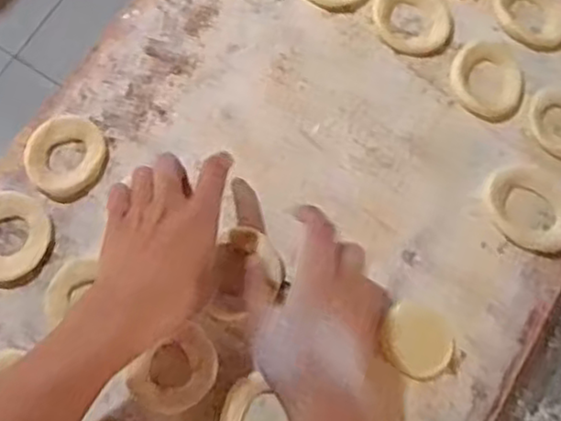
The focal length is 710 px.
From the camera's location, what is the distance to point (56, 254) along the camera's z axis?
1.810 ft

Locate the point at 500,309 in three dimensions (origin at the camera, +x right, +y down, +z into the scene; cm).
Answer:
(16.8, 7.4, 60.1)

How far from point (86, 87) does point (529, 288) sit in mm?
393

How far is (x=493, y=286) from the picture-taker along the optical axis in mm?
604

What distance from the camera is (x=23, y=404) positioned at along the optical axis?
0.427m

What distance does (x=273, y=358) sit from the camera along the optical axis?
481 millimetres

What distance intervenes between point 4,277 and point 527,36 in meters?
0.490

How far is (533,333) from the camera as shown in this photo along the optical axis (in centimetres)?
60.1

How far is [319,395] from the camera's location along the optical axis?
1.556ft

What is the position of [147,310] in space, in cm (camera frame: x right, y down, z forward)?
(-8.6, 6.3, 46.0)

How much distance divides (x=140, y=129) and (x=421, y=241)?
0.808ft

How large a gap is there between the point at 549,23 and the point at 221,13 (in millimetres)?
292

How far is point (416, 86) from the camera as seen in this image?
0.631 m

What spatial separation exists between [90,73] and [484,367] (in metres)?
0.391

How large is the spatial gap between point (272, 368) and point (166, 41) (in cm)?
28.9

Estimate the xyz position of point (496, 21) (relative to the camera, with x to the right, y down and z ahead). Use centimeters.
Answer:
(19.0, -17.0, 64.8)

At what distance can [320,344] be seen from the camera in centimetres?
48.4

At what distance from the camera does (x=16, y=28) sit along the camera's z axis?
1556mm
